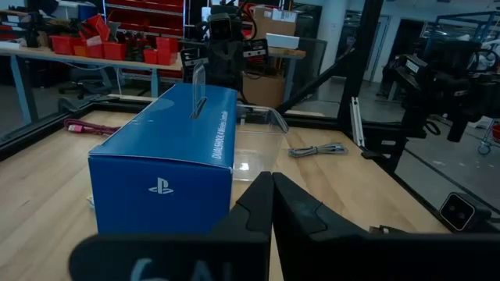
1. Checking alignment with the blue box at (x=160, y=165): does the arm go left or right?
Left
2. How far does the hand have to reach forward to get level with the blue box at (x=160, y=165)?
0.9 cm
